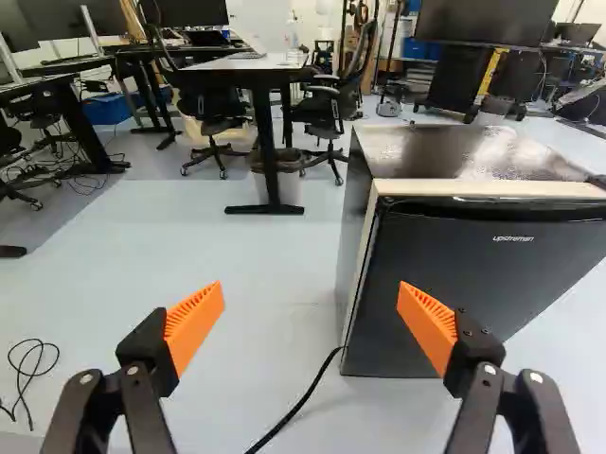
What distance is there between the boxy fridge at pixel (x=464, y=151) and the spot at pixel (x=418, y=242)? Reply in plain English.
The distance is about 27 centimeters.

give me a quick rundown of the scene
It's an office or lab space with a pale floor, with a black mini fridge close to the gripper on the right. Behind it are desks, black office chairs and several monitors. Some loose cables lie on the floor.

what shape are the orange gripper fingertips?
They're wedge-like, with ridged faces.

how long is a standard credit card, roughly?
about 8.6 cm

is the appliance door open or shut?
shut

does the boxy fridge at pixel (x=464, y=151) sit closer to the lens than the spot at pixel (x=534, y=62) does
Yes

